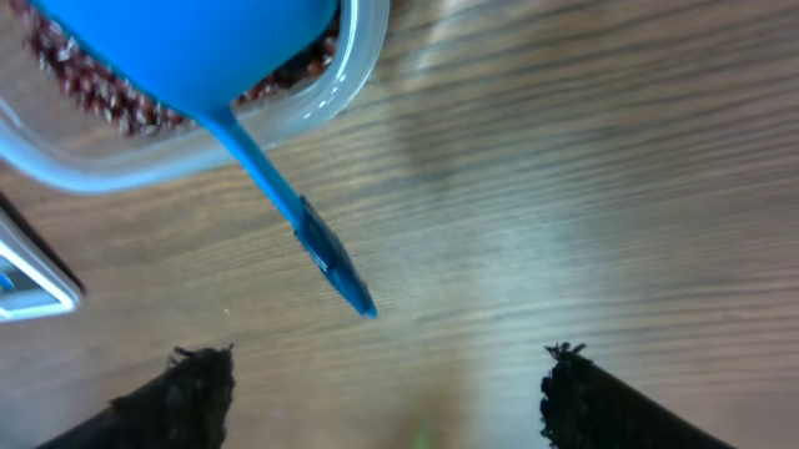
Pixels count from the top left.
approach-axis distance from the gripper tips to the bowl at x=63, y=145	0.082 meters
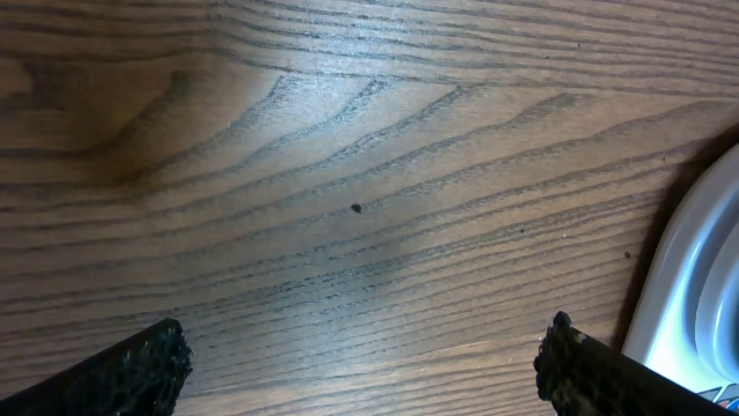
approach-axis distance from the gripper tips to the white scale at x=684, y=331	0.081 meters
